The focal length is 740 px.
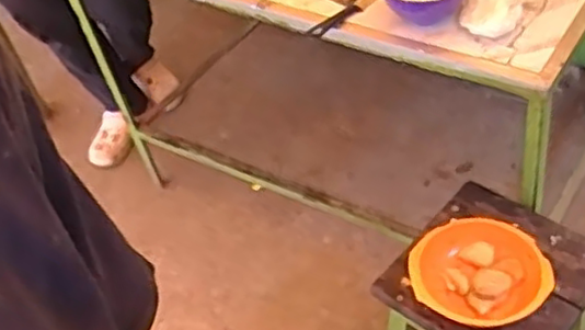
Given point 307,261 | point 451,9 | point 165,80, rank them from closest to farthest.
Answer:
point 451,9 < point 307,261 < point 165,80

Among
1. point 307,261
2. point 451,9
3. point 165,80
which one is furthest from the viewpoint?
point 165,80

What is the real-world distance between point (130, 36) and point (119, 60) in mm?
93

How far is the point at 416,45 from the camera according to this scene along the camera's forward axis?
1185 millimetres

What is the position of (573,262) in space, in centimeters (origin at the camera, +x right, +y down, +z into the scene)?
(45.7, 15.8, 115.3)

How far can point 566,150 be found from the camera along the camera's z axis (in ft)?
6.297

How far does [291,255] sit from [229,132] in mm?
553

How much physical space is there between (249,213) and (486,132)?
688 mm

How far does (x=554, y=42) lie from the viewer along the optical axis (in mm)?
1131

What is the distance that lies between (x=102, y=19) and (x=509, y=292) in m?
1.321

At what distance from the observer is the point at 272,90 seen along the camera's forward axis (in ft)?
7.466

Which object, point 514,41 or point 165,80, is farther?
point 165,80

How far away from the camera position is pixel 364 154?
203.3 cm

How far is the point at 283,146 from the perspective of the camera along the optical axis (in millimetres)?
2133

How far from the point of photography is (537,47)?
3.710 ft

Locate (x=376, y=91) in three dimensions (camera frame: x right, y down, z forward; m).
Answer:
(0.252, -0.218, 2.168)

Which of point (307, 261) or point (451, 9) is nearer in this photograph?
point (451, 9)

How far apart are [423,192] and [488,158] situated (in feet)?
0.661

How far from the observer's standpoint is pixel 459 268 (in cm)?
114.5

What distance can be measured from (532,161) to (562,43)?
0.658ft

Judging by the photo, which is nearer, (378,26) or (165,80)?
(378,26)

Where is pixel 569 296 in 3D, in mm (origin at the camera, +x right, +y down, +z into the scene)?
(428, 203, 1099)

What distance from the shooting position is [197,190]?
2.053m
